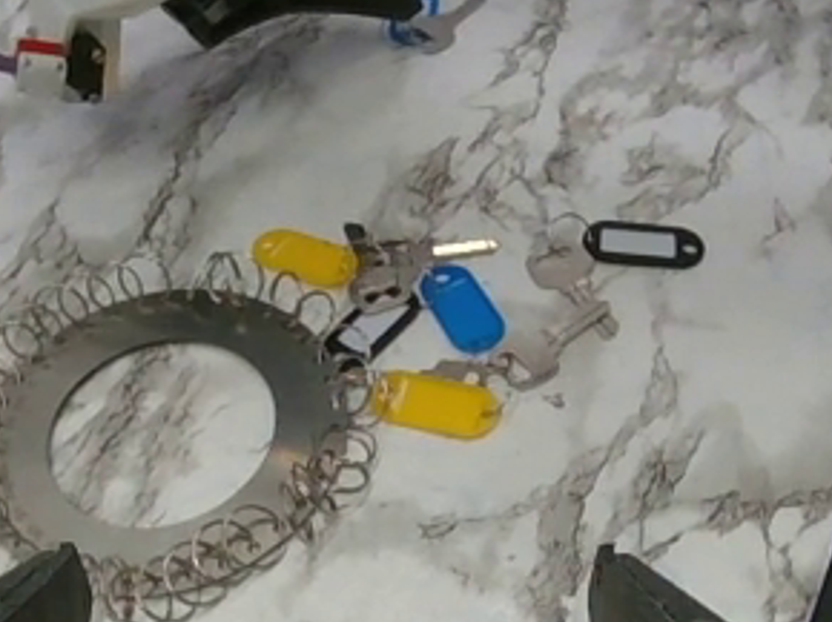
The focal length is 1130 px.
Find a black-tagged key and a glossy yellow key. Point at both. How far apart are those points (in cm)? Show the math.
Black-tagged key: at (615, 242), depth ≈ 45.6 cm
Glossy yellow key: at (437, 405), depth ≈ 41.5 cm
Gap across the image ≈ 10.0 cm
Depth gap = 45.6 - 41.5 = 4.1 cm
Distance = √(gap across the image² + depth gap²) = √(10.0² + 4.1²) = 10.8 cm
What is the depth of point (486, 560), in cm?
38.0
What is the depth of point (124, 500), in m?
0.407
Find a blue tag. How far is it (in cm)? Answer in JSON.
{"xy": [454, 296], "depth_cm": 44.5}
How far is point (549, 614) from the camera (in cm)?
36.6
